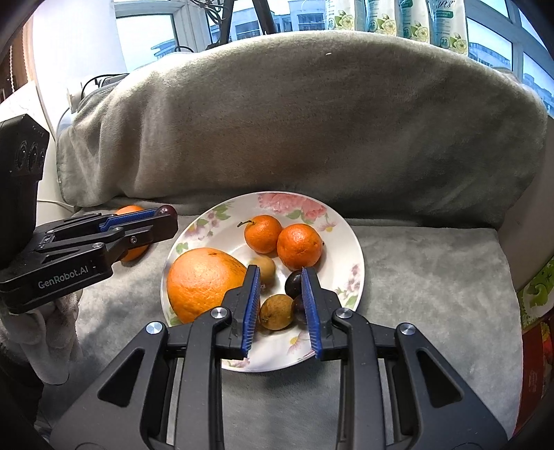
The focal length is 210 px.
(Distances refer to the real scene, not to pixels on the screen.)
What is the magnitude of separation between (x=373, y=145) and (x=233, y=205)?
6.10 inches

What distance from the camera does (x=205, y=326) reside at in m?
0.068

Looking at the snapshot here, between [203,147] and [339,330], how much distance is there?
0.197 meters

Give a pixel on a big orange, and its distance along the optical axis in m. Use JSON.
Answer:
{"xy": [204, 282], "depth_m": 0.117}

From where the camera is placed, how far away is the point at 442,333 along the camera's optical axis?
12.0 cm

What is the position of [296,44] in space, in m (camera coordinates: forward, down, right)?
(0.123, -0.134, 0.014)

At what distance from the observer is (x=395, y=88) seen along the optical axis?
0.413 feet

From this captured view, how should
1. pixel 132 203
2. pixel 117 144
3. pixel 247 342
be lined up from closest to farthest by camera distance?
pixel 247 342
pixel 117 144
pixel 132 203

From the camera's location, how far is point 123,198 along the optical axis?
312mm

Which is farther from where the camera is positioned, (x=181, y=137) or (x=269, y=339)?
(x=181, y=137)

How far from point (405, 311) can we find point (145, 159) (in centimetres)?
32.7

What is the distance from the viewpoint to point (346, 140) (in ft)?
0.557

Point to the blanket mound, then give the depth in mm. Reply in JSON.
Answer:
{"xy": [294, 121], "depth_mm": 166}

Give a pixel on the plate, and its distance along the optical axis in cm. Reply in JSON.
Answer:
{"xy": [353, 242], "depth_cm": 17.0}

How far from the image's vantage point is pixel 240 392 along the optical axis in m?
0.119

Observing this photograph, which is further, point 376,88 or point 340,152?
point 340,152

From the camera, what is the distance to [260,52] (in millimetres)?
132

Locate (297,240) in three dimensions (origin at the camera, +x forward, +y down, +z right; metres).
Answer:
(0.170, 0.017, 0.015)

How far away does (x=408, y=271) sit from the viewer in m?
0.170

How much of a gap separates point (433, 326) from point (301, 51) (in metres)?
0.246
